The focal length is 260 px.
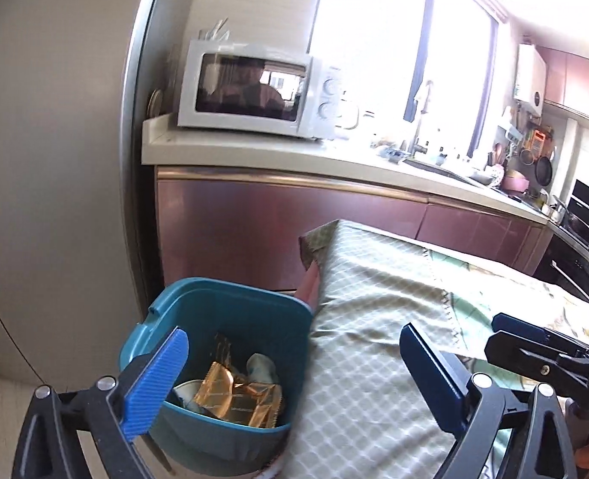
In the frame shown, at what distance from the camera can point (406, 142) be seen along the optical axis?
1160mm

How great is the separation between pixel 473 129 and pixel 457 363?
210.7 cm

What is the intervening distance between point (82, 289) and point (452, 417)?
628 millimetres

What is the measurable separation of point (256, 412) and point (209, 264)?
1.295 feet

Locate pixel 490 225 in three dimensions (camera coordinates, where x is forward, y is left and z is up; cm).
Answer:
(89.4, -83.1, 7.2)

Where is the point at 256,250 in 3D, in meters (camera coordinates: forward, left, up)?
(0.623, 0.090, -0.025)

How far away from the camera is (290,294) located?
70.1cm

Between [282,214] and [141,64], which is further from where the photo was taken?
[282,214]

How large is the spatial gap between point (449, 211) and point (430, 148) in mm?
685

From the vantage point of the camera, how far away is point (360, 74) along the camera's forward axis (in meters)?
1.118

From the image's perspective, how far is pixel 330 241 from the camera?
0.416 meters

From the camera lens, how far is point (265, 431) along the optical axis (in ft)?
0.567

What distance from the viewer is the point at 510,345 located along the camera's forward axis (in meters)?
0.097

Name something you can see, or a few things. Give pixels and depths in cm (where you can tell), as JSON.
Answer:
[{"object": "oven", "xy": [582, 241]}, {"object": "white microwave", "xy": [247, 90], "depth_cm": 61.4}, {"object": "cloth-covered table", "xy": [376, 319], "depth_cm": 24.8}, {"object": "teal trash bin", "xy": [187, 314], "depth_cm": 32.5}, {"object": "gold foil wrapper", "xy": [239, 400], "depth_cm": 28.6}, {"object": "counter", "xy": [290, 155], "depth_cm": 53.2}]

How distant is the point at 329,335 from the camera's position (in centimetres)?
21.9

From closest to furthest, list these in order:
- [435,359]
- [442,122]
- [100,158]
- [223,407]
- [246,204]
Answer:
[435,359]
[223,407]
[100,158]
[246,204]
[442,122]

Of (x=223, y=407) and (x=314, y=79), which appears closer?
(x=223, y=407)

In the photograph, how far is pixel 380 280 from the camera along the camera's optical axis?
313 millimetres
